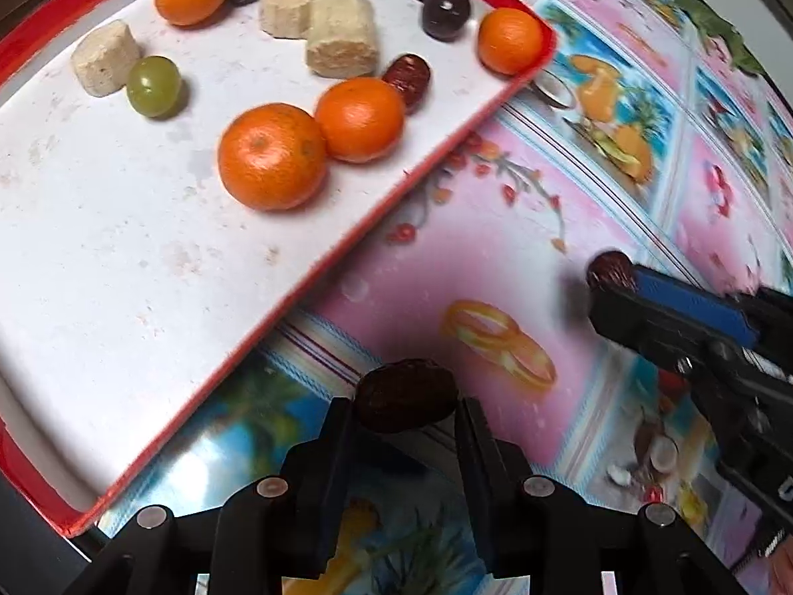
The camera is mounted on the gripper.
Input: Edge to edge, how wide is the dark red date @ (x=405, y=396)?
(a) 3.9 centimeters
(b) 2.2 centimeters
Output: b
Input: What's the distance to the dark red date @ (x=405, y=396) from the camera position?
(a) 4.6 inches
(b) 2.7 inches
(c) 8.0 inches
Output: a
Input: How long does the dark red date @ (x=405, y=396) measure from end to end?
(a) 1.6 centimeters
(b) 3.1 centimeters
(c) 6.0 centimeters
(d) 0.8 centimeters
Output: b
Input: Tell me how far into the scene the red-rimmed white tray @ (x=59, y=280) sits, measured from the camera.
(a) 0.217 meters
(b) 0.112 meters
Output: b
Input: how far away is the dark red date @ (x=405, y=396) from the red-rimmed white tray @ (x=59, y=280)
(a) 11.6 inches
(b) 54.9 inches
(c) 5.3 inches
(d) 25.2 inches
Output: c
